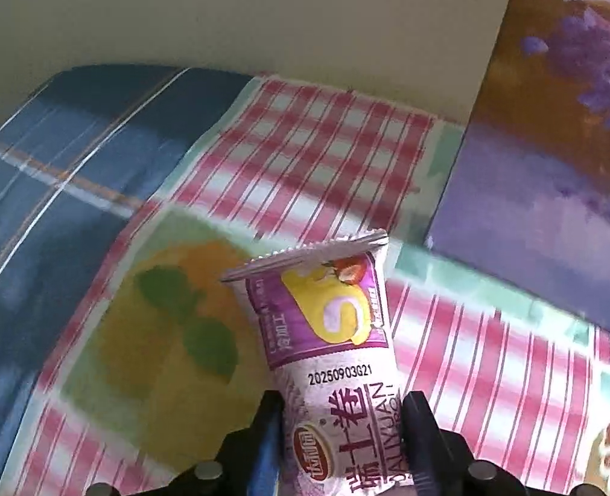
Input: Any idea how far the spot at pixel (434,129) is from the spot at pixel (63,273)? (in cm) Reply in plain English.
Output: Measured point to point, the spot at pixel (434,129) and the spot at pixel (63,273) are 24.1 centimetres apart.
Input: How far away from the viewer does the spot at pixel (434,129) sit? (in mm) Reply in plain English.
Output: From the lens, the spot at pixel (434,129) is about 223 millimetres away.
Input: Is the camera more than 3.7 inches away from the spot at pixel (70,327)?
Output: Yes.
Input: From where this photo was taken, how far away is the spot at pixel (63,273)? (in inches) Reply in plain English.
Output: The z-distance from the camera to the spot at pixel (63,273) is 7.1 inches.
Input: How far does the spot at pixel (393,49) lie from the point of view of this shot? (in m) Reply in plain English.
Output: In camera coordinates, the spot at pixel (393,49) has a depth of 0.220 metres.
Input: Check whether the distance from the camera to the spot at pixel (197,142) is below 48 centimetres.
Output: Yes.
